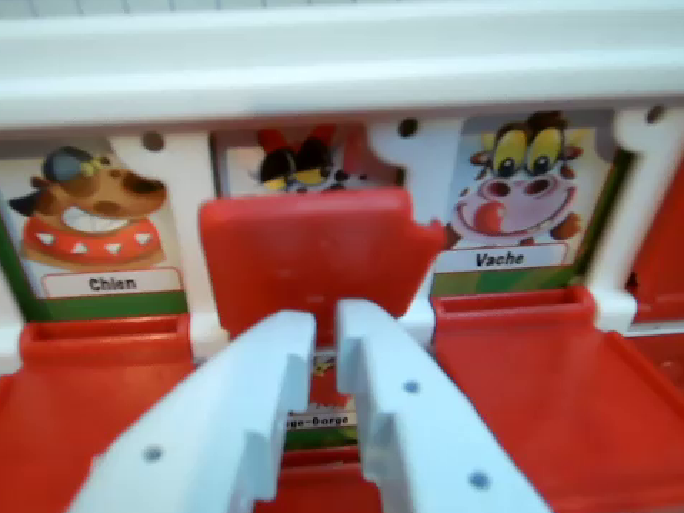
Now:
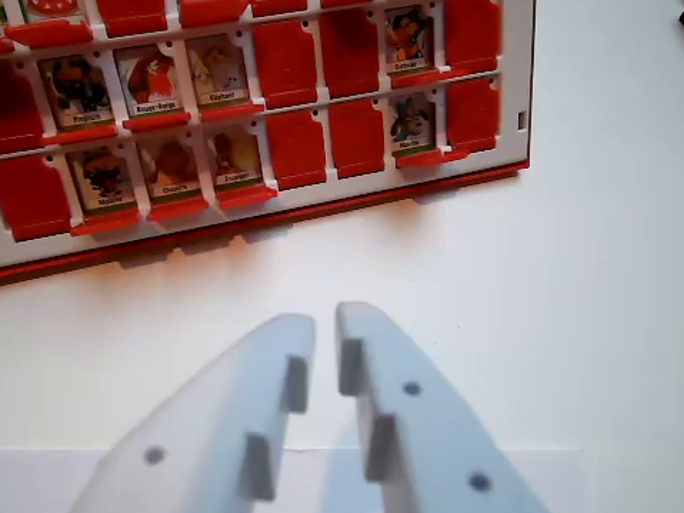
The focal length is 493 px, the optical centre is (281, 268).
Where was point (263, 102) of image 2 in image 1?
hidden
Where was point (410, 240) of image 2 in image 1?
out of view
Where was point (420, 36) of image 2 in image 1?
out of view
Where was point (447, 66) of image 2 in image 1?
out of view
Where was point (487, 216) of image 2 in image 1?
out of view
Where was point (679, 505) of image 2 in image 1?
out of view
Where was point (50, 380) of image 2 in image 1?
out of view
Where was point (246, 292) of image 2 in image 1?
out of view
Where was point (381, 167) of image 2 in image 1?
out of view
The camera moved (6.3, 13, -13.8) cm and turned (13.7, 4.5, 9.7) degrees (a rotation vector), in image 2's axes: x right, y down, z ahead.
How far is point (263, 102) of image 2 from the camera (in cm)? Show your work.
Match in image 1: hidden, so can't triangulate
Depth by eye ~ 23.1 cm
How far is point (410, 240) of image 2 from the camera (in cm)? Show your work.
Match in image 1: out of view, so can't triangulate
Depth by eye ~ 25.8 cm
